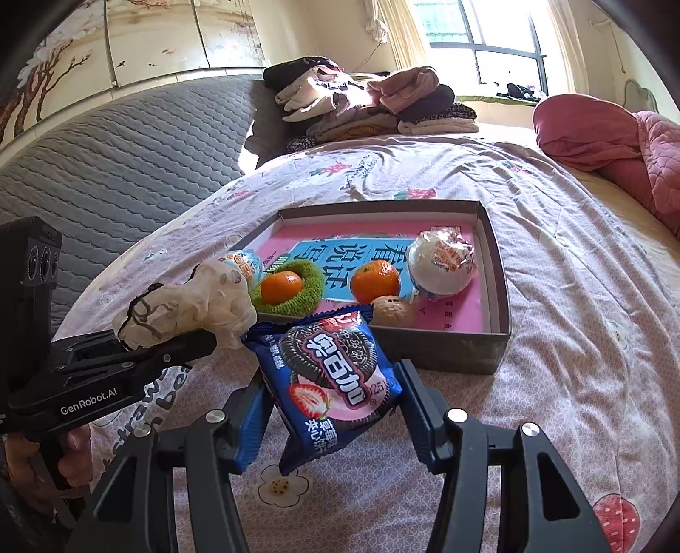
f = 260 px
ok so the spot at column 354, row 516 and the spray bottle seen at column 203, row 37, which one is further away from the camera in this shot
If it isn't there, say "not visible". not visible
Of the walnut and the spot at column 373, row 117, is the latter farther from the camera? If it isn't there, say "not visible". Yes.
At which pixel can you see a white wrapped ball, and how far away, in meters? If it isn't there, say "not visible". column 442, row 268, 0.168 m
